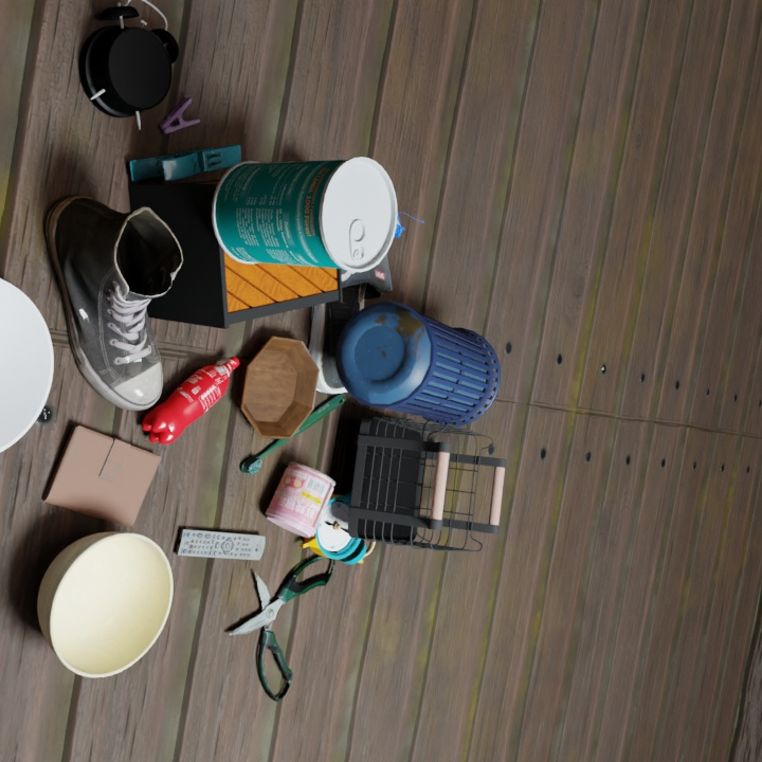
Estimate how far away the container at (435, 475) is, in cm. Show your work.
Opposite edges: (350, 483), (504, 483)
Real size across the view ≈ 20.7 cm
Size in pixels = 504 - 350 = 154 px
Focal length ≈ 970 px
Distance = focal length × real size / size in pixels = 970 × 20.7 / 154 = 130.4 cm
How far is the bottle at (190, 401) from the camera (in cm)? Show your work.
Opposite edges: (148, 438), (238, 358)
Real size across the view ≈ 13.6 cm
Size in pixels = √((238 - 148)² + (438 - 358)²) = 120 px
Distance = focal length × real size / size in pixels = 970 × 13.6 / 120 = 109.9 cm
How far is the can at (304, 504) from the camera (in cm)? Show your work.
Opposite edges: (314, 468), (286, 530)
Real size across the view ≈ 8.6 cm
Size in pixels = √((314 - 286)² + (530 - 468)²) = 68 px
Distance = focal length × real size / size in pixels = 970 × 8.6 / 68 = 122.7 cm
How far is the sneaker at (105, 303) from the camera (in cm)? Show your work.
Opposite edges: (113, 209), (113, 404)
Real size across the view ≈ 19.6 cm
Size in pixels = 404 - 209 = 195 px
Distance = focal length × real size / size in pixels = 970 × 19.6 / 195 = 97.5 cm
